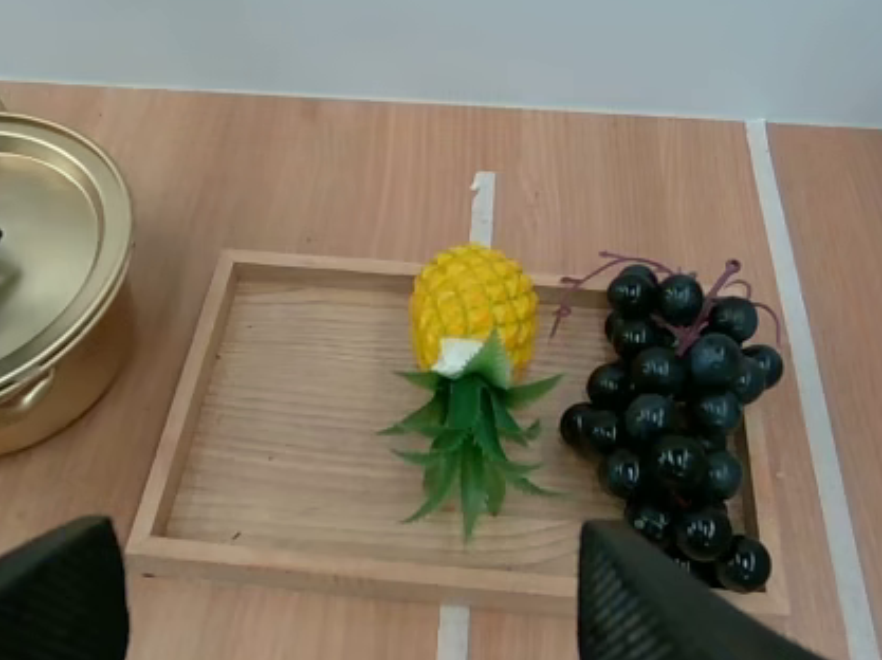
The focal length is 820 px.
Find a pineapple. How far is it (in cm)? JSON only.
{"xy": [472, 303], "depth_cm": 34.3}
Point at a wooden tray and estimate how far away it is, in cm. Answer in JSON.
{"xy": [276, 485], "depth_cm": 35.9}
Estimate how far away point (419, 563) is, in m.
0.340
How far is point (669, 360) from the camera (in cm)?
33.5
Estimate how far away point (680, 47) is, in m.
0.468
